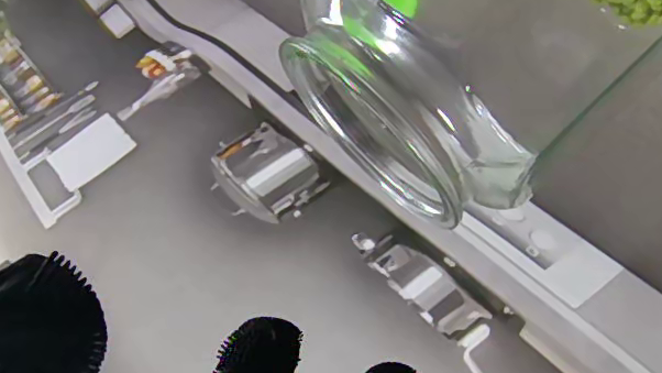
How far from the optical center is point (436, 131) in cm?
20.2

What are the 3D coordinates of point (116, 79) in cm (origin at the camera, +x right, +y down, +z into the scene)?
(-30.1, -14.6, 84.2)

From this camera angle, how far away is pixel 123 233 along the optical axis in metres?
0.680

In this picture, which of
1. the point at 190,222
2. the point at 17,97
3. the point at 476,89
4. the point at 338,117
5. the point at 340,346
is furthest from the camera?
the point at 17,97

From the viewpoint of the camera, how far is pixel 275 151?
0.692 meters

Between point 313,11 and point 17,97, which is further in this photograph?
point 17,97

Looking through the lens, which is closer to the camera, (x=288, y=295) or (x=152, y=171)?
(x=288, y=295)

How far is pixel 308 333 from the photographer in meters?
0.551

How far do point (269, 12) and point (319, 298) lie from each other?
0.411 meters

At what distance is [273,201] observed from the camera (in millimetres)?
653

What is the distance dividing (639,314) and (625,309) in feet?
0.034

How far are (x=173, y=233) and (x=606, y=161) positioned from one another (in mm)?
442

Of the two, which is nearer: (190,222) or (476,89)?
(476,89)

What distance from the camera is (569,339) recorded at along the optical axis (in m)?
0.482

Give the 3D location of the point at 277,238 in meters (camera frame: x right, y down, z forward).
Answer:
(-0.057, 0.055, 0.624)

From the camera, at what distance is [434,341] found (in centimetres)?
51.3

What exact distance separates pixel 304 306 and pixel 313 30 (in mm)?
391

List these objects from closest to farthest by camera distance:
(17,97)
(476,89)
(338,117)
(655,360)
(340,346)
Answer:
1. (476,89)
2. (338,117)
3. (655,360)
4. (340,346)
5. (17,97)

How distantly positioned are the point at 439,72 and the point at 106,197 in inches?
23.99

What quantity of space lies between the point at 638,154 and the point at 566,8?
0.642 feet

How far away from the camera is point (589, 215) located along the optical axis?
0.490m

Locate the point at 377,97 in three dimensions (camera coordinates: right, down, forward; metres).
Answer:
(0.015, -0.028, 0.199)

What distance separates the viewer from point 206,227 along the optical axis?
656 millimetres
